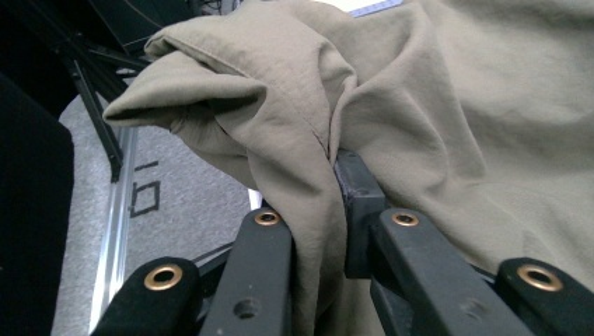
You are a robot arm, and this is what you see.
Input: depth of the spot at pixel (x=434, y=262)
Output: 0.060 m
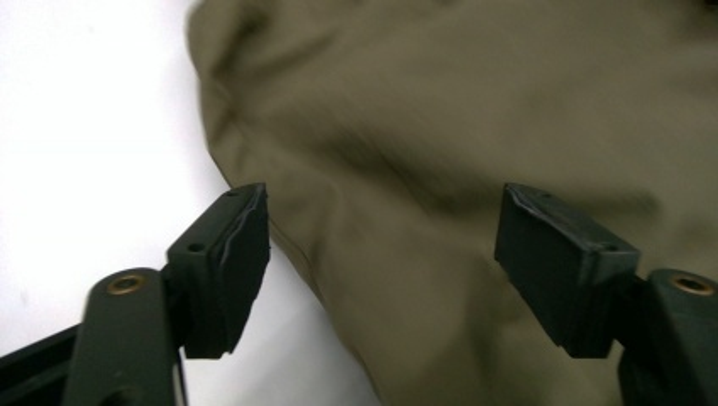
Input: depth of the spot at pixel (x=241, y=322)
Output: 0.082 m
